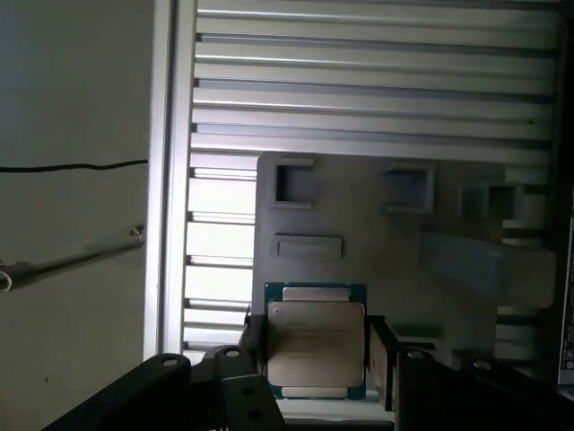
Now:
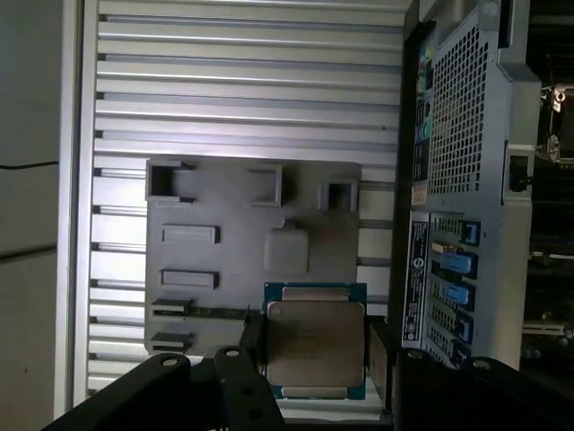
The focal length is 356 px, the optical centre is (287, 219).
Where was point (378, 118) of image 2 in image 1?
[527, 110]
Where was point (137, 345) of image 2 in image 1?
hidden
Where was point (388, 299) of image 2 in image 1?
[537, 319]
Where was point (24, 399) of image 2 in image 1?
[43, 413]
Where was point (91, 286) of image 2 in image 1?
[184, 307]
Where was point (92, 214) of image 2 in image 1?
[187, 222]
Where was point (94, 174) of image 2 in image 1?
[190, 175]
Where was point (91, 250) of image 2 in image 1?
[186, 265]
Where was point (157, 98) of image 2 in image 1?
[267, 86]
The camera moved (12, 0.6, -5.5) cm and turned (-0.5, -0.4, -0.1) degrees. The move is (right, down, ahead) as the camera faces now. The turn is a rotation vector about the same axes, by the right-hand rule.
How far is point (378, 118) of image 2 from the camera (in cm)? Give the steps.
In image 1: (527, 110)
Lens distortion: small
Corrected for the turn = (527, 110) rotated by (0.5, 0.4, 0.1) degrees = (531, 106)
Disparity in x = 531 - 378 = 153 px
Pixels from centre = 531 - 287 = 244 px
Depth = (focal length × move right - pixels from centre × move ahead) / disparity = (356 × 12 - 244 × (-5.5)) / 153 = (4272 - (-1342)) / 153 = 5614 / 153 = 36.7 cm
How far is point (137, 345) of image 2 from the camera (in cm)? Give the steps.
In image 1: hidden, so can't triangulate
Depth by eye ≈ 38.0 cm
